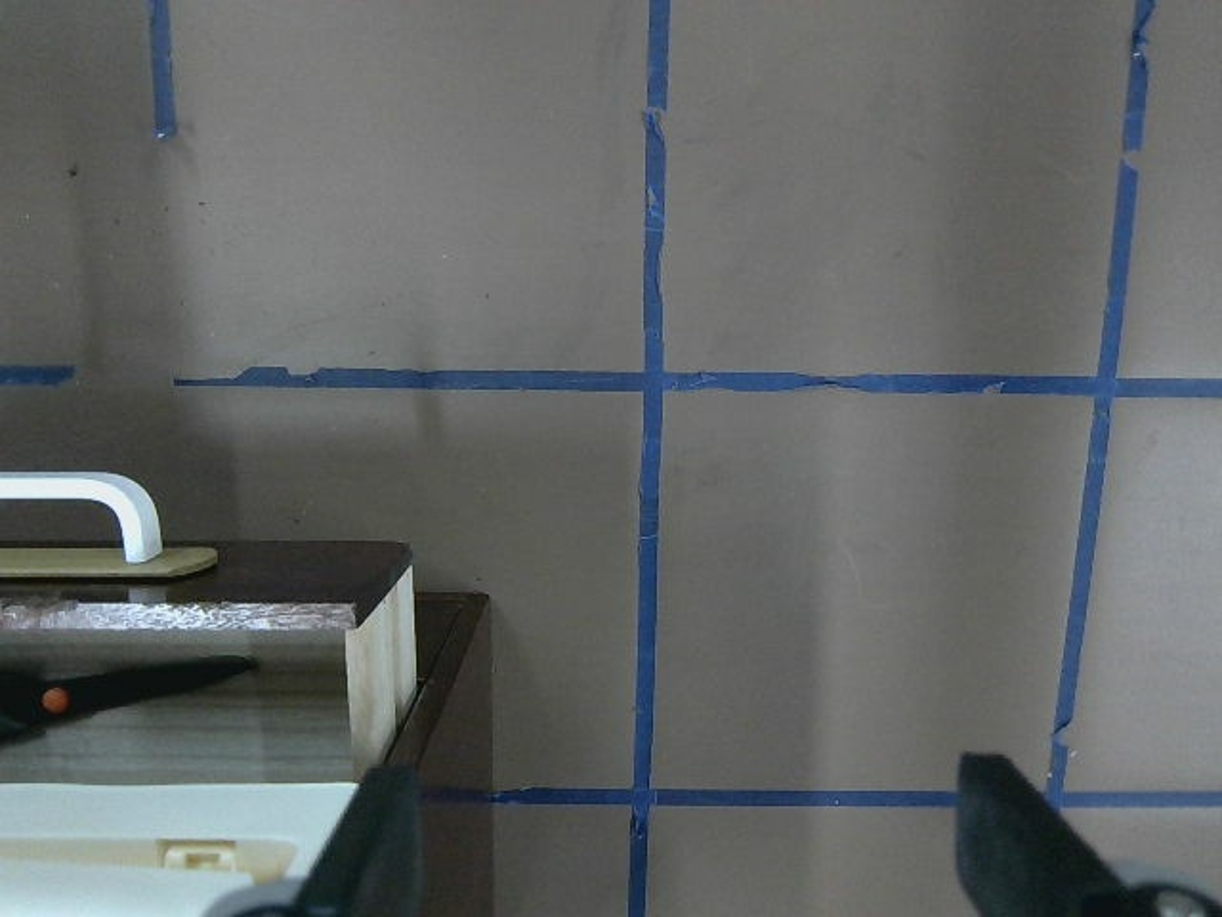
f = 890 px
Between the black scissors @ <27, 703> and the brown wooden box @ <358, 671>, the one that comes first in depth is the brown wooden box.
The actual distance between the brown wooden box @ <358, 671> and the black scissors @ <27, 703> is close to 15.9 cm.
